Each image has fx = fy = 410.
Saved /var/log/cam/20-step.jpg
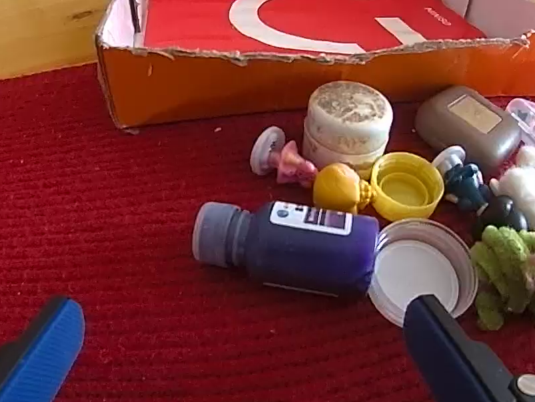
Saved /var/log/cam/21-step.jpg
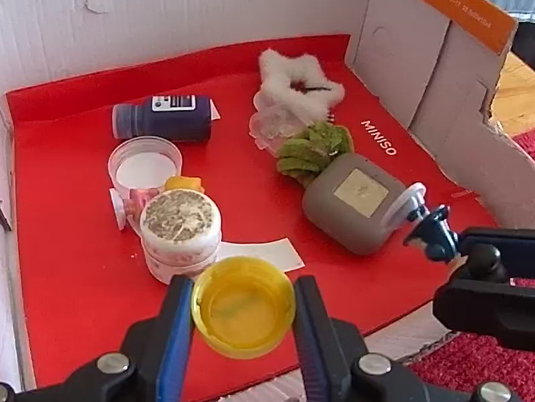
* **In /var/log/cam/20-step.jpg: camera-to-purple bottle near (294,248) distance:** 12 cm
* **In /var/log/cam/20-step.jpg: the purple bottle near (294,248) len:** 6 cm
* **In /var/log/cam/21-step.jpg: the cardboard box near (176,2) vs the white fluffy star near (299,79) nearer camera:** The cardboard box
